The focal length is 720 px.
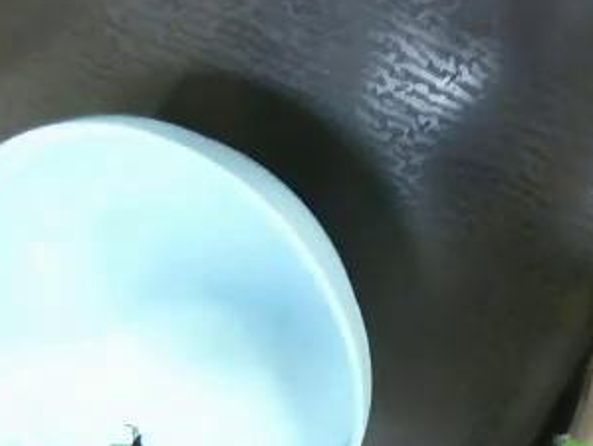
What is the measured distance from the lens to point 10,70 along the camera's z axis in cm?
21.1

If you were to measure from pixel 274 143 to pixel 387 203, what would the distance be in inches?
1.31

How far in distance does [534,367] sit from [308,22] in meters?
0.11

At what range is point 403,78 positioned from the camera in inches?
6.61

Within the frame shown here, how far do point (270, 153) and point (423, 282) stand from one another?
5.2 cm

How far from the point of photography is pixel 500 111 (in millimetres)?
162

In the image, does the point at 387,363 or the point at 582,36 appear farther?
the point at 387,363

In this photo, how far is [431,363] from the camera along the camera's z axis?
0.19 m

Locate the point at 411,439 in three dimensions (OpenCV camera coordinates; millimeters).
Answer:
(33, 62, 201)

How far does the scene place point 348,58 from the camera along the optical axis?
0.563 feet

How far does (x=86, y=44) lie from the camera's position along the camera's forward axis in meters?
0.20

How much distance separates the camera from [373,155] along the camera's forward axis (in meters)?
0.18

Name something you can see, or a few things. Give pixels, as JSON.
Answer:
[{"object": "light blue bowl", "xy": [145, 330]}]

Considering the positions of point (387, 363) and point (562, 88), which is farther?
point (387, 363)

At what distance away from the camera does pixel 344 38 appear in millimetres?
170

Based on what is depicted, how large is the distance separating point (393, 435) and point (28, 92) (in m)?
0.15

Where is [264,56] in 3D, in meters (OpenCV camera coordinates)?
(-0.008, -0.042, 0.179)
